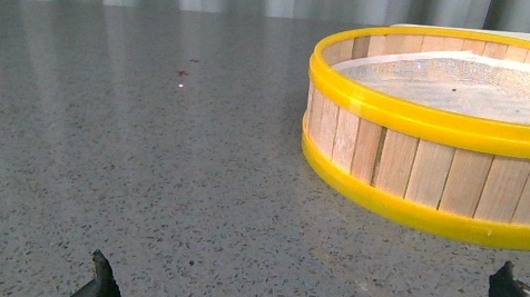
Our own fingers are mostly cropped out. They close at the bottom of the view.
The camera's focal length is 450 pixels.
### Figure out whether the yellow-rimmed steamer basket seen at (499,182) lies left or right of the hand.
The answer is right.

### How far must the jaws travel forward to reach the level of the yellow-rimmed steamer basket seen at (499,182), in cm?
Something like 11.1 centimeters.

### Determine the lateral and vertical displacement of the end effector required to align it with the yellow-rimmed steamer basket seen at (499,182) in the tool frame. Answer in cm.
You'd move 10.7 centimeters to the right and 3.3 centimeters down.

